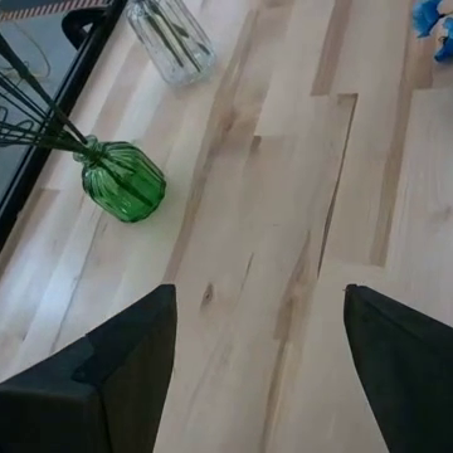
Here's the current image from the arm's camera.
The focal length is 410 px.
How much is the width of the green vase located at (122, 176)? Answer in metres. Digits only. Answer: 0.085
